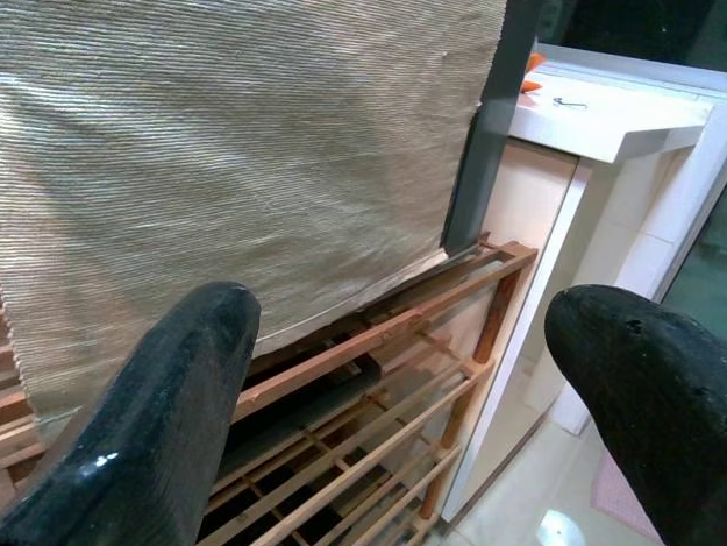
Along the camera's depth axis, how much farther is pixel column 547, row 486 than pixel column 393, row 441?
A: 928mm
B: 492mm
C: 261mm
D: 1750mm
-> B
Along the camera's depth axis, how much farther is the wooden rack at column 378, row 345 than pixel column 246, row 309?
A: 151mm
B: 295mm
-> B
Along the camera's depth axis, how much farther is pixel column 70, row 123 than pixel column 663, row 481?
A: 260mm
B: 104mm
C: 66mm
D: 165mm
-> B
